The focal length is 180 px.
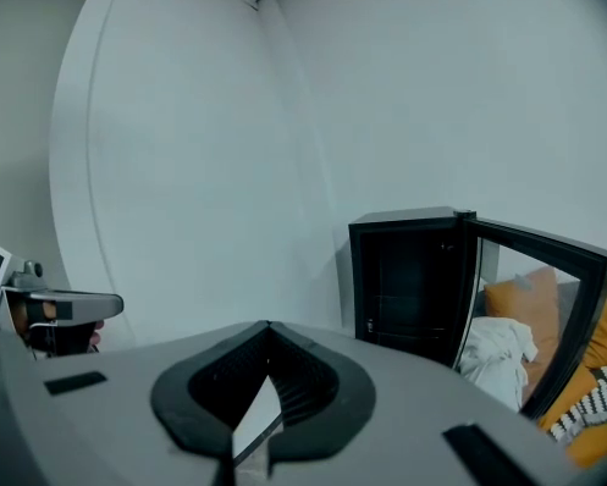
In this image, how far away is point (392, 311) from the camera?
2.675ft

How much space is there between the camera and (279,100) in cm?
86.1

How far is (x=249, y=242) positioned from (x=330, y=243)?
45.5cm

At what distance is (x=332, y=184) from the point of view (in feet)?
3.094

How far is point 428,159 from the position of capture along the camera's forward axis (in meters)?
0.704

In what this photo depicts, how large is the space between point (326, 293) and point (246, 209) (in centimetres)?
67.7

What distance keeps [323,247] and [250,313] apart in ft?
1.686

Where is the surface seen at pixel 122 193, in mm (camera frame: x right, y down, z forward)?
(-445, -122, 317)

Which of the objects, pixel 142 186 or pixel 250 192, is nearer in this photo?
pixel 142 186

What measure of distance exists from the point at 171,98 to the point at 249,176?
404 millimetres

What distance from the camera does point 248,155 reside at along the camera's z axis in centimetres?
68.3

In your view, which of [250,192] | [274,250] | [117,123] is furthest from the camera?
[274,250]

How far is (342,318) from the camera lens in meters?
1.089

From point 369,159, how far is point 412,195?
25.9 cm

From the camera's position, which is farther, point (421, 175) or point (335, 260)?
point (335, 260)

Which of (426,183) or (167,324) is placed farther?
(426,183)

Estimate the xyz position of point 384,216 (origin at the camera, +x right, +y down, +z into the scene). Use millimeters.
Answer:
(303, -95, 675)

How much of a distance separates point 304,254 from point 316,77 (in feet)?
3.222

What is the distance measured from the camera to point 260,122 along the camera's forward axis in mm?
739

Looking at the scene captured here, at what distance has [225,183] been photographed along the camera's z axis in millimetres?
592

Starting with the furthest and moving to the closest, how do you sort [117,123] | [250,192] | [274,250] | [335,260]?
[335,260] > [274,250] > [250,192] > [117,123]

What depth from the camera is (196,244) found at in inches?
19.69

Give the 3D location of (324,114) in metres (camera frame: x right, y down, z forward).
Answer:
(0.129, -0.670, 0.851)
